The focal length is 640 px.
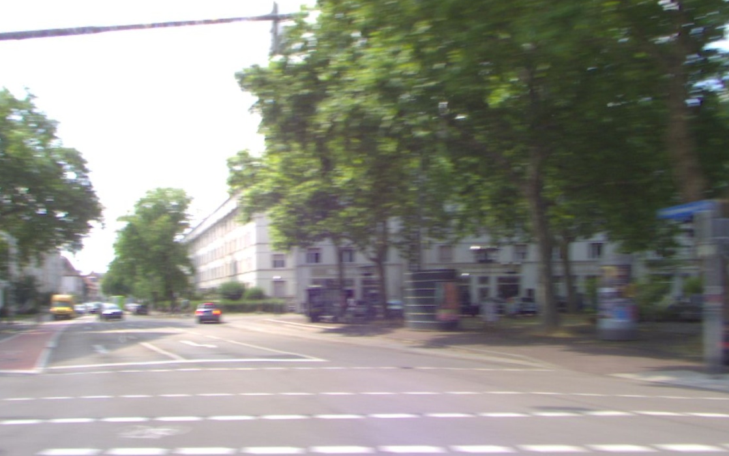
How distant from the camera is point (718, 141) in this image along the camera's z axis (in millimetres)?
26557

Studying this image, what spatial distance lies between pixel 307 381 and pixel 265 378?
103 centimetres

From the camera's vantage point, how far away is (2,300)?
202 feet

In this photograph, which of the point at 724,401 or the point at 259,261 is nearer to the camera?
the point at 724,401

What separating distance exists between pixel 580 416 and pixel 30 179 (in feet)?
144

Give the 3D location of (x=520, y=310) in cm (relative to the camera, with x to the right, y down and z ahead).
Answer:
(1170, 609, 4917)

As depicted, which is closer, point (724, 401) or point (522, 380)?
point (724, 401)

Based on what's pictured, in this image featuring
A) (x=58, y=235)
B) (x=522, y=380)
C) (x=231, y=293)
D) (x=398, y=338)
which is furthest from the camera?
(x=231, y=293)

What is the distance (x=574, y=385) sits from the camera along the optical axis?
12095 mm

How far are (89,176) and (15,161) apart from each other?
201 inches

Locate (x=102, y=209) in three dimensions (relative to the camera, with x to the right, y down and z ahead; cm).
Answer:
(-2027, -139, 4861)

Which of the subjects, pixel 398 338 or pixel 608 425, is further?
pixel 398 338

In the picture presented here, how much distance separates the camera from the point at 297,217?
4546 centimetres

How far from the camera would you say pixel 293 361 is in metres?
16.3

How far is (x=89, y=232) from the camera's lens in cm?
4799

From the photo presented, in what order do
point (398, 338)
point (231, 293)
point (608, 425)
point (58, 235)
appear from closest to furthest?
point (608, 425) < point (398, 338) < point (58, 235) < point (231, 293)

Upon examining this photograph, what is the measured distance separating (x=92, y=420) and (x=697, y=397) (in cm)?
951

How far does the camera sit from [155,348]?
2129cm

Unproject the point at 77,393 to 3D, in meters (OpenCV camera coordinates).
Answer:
(-5.12, 2.81, 10.85)

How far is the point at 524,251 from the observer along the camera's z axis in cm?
6708

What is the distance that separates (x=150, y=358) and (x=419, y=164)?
22684 mm

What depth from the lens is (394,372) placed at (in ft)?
44.9

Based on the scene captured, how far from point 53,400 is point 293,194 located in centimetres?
2589
